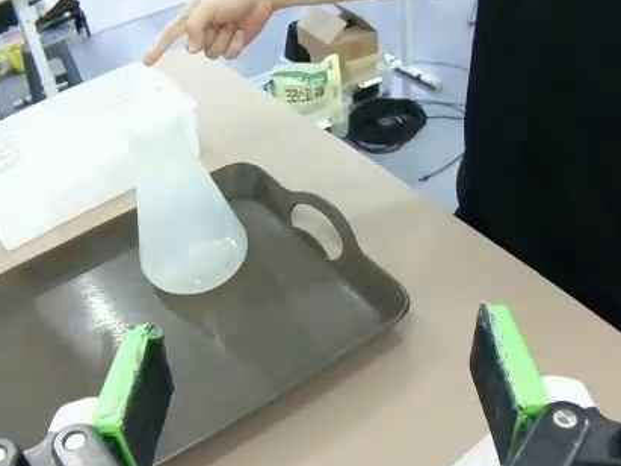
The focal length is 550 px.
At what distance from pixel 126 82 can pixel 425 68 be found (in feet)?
7.280

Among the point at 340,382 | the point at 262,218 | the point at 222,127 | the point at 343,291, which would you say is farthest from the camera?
the point at 222,127

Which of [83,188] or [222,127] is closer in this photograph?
[83,188]

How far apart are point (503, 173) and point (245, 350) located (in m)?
0.314

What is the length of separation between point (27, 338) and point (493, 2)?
545 millimetres

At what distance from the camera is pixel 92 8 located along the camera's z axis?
4.471 metres

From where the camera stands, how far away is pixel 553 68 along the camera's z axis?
1.406 ft

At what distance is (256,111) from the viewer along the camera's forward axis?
0.757 m

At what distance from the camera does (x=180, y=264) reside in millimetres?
467

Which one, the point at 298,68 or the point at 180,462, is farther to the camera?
the point at 298,68

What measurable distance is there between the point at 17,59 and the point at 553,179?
3.887 meters

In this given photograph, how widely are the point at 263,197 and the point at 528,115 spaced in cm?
28.3

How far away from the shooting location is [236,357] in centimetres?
43.3

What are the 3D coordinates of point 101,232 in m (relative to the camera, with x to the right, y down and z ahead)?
(-0.216, 0.001, 0.541)

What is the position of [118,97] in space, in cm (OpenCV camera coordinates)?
(-28.0, -19.5, 74.7)

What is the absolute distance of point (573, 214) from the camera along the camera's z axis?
18.90 inches

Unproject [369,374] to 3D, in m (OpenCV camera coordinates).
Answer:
(0.045, 0.110, 0.414)

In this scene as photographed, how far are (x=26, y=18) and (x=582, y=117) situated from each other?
233.7 centimetres

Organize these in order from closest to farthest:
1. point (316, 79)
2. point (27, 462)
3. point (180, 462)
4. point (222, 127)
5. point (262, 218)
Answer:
point (27, 462) → point (180, 462) → point (262, 218) → point (222, 127) → point (316, 79)

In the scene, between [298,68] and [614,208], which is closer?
[614,208]

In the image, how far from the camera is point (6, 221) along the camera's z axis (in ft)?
1.775

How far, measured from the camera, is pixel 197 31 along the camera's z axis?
537 mm

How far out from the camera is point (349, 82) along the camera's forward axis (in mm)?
2292
